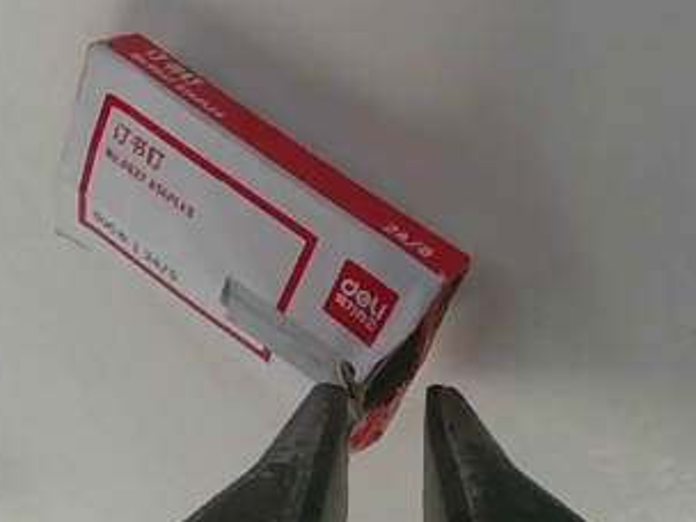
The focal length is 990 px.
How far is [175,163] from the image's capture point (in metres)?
0.158

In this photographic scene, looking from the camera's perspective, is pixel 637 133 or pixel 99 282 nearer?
pixel 637 133

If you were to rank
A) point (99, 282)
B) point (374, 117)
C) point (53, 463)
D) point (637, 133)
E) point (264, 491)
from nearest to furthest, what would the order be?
point (264, 491) → point (637, 133) → point (374, 117) → point (99, 282) → point (53, 463)

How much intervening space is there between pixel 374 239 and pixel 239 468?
2.62 inches

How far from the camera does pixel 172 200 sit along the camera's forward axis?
160mm

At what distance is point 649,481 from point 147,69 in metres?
0.101

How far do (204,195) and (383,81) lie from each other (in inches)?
1.31

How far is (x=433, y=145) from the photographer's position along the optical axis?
14.8 cm

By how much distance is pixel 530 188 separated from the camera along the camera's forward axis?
0.465 ft

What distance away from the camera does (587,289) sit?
141 millimetres

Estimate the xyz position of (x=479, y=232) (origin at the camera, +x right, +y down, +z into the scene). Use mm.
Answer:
(20, -4, 148)

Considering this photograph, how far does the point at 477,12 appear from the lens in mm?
138

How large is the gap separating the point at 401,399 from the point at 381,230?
0.033 meters

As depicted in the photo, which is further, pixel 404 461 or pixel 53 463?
pixel 53 463

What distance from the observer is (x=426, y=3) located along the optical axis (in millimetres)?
142

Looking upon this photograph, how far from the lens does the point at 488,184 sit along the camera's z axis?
145 millimetres

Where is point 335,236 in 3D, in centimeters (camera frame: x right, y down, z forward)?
(-0.2, -0.3, 14.7)

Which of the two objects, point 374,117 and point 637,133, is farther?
point 374,117

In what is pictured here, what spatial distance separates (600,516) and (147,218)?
8.7 cm

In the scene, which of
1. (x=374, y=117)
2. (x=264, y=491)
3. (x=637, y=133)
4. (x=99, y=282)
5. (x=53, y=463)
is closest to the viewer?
(x=264, y=491)

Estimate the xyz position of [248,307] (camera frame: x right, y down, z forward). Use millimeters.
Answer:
(-16, 8, 157)

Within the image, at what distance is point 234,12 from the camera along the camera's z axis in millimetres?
160
